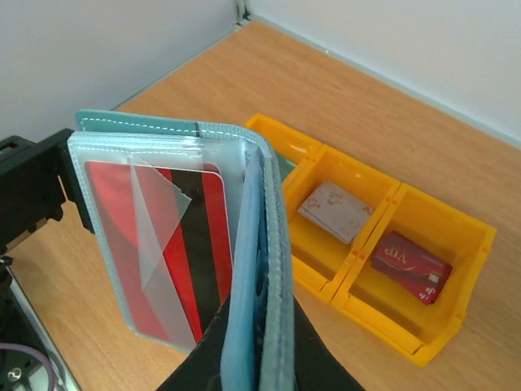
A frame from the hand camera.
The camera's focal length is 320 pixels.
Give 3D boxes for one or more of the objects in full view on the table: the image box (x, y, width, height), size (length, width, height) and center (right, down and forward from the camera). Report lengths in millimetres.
1. yellow plastic bin: [332, 184, 164, 182]; [174, 120, 78]; [184, 96, 398] mm
2. yellow plastic bin: [286, 145, 114, 156]; [176, 122, 78]; [88, 36, 442] mm

